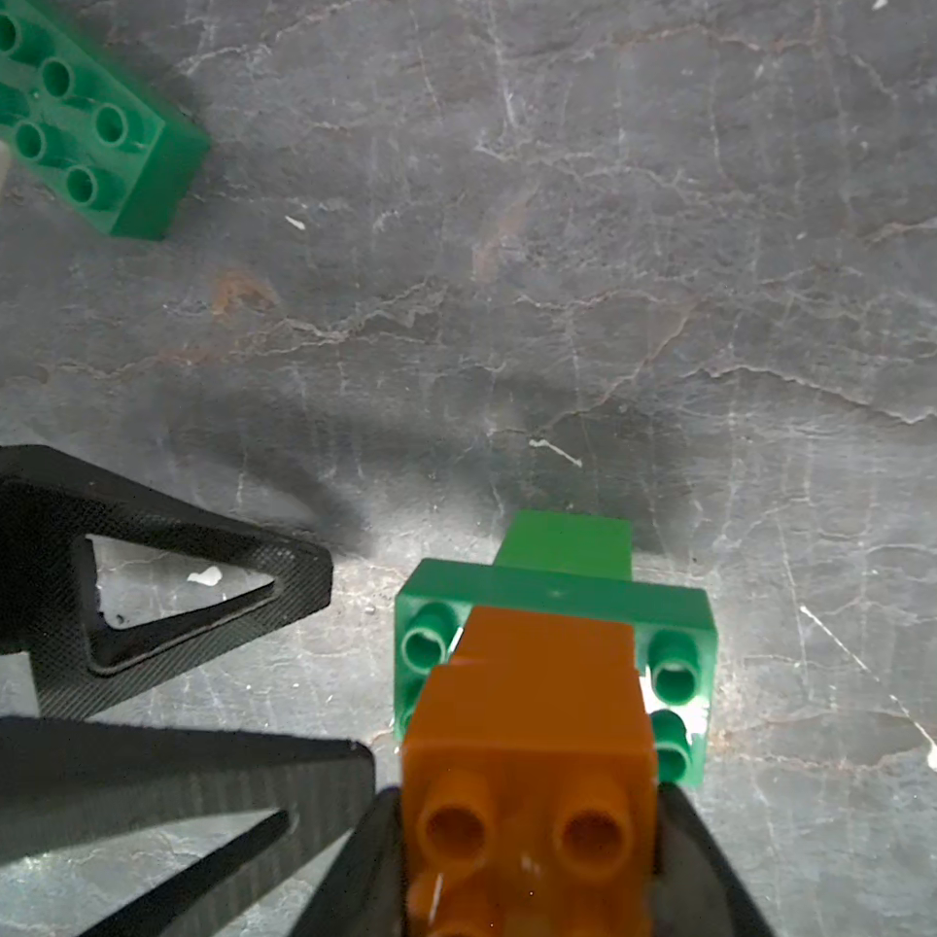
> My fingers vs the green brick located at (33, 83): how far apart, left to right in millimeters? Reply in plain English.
The arm's lateral step to align the jaws with the green brick located at (33, 83) is 125 mm left.
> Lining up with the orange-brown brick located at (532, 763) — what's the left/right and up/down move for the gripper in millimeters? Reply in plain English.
To face the orange-brown brick located at (532, 763) head-on, the hand should translate 0 mm left and 17 mm up.
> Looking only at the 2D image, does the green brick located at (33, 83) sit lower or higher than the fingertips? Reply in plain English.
In the 2D image, the green brick located at (33, 83) appears higher than the fingertips.
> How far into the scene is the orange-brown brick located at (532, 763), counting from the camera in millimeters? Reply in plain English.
Judging by eye, the orange-brown brick located at (532, 763) is 83 mm from the camera.
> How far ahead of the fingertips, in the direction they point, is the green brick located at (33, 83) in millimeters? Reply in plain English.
The axial distance from the jaws to the green brick located at (33, 83) is 118 mm.
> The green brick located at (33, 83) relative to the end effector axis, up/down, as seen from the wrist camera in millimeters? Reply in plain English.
In the end effector frame, the vertical misalignment between the approach axis and the green brick located at (33, 83) is 90 mm up.
